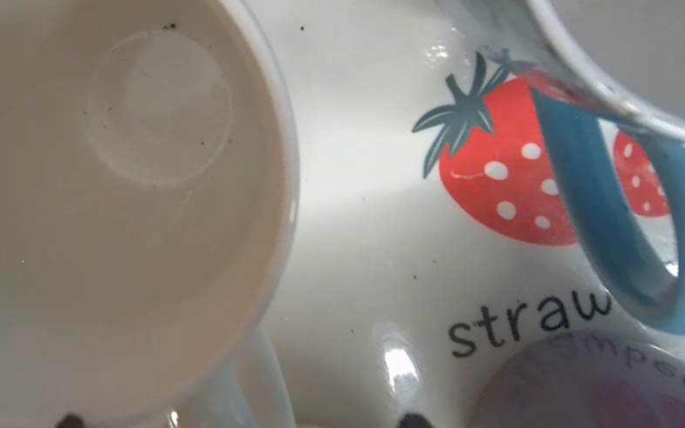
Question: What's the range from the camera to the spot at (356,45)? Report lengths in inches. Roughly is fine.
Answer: The camera is 7 in from the spot at (356,45).

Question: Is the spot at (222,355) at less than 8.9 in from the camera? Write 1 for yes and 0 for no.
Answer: 1

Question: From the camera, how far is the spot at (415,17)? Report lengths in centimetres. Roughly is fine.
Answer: 18 cm or so.

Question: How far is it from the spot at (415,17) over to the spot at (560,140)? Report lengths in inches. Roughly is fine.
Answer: About 2 in.

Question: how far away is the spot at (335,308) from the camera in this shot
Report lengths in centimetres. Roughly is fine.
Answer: I'd estimate 20 cm.

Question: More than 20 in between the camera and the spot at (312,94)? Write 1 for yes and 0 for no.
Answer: 0

